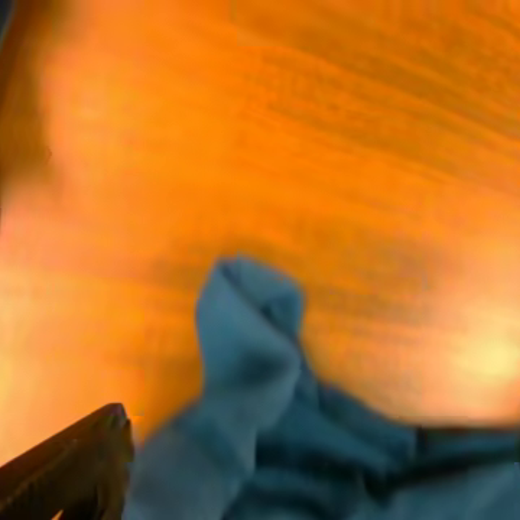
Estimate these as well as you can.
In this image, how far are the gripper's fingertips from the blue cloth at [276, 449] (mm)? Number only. 187
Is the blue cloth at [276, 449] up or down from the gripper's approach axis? down
